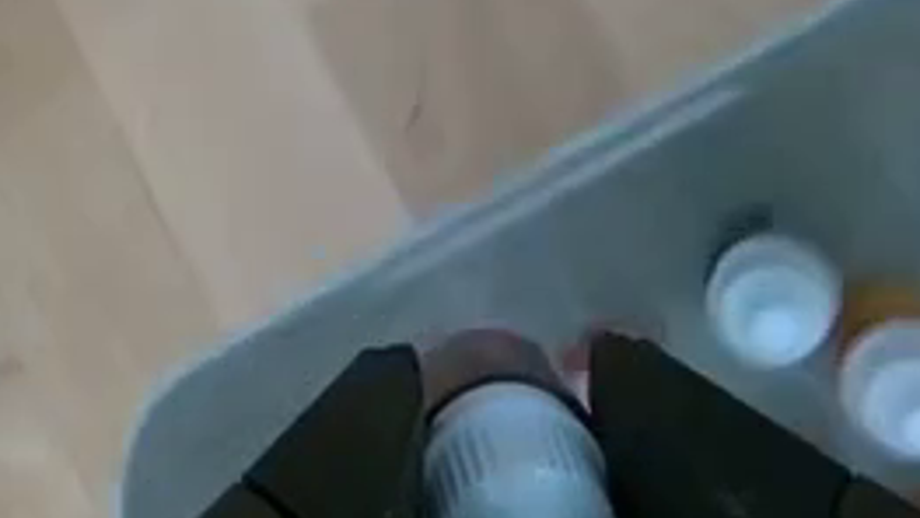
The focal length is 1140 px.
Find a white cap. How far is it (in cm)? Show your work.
Location: (914, 393)
Edges: (911, 320), (911, 460)
Apparent span = 460 - 320 = 140 px
True span ≈ 2.0 cm
Depth = focal length × true span / apparent span = 1140 × 2.0 / 140 = 16.3 cm
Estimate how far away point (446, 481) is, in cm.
8.6
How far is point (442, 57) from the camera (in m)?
0.214
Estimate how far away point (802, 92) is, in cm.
19.4
